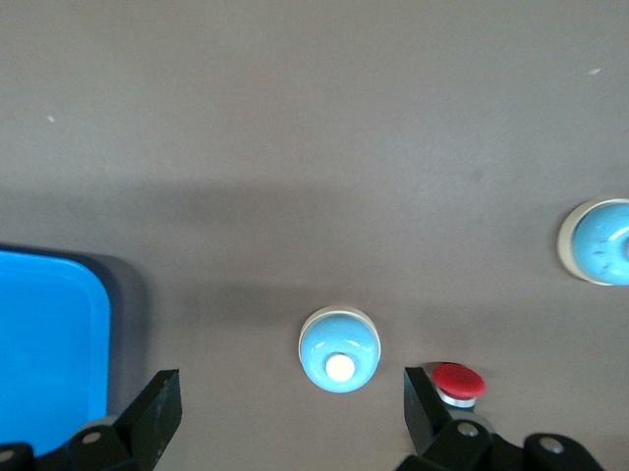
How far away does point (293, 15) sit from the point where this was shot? 273 millimeters
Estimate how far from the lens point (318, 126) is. 282 millimeters
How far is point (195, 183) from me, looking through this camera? 293 millimeters
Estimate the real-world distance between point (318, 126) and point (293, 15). 81 millimeters
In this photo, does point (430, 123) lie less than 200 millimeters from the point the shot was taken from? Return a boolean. false
